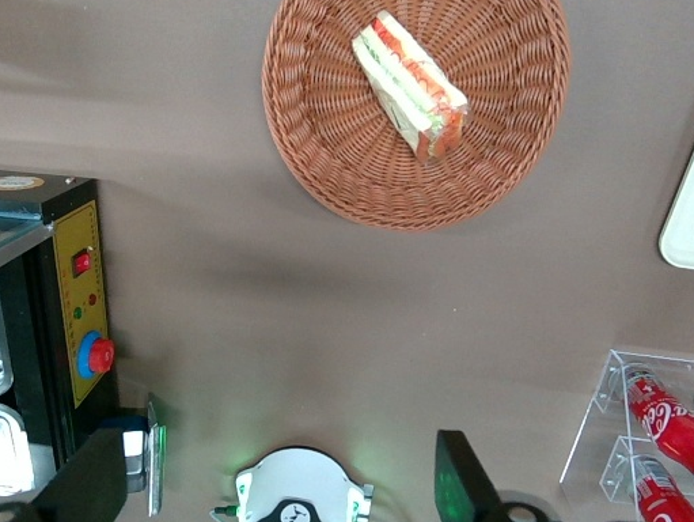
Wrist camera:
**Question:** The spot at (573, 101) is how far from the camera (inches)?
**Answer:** 22.2

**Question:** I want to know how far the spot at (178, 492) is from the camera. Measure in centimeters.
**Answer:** 79.8

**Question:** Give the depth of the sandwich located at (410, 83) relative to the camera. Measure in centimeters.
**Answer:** 46.8

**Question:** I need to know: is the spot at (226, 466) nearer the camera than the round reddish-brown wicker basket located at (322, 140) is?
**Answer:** Nope.

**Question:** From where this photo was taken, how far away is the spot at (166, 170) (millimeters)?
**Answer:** 607

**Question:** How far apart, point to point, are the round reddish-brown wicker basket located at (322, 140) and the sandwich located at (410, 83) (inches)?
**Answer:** 5.4

